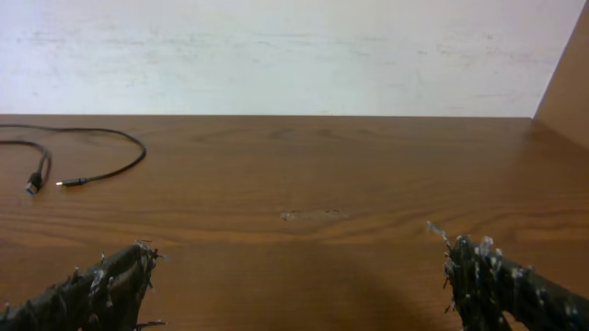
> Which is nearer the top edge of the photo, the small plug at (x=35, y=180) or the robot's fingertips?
the small plug at (x=35, y=180)
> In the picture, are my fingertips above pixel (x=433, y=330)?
yes
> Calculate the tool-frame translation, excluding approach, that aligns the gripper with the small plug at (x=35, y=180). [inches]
left: 13 and down: 4
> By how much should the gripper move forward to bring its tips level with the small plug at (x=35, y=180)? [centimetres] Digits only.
27
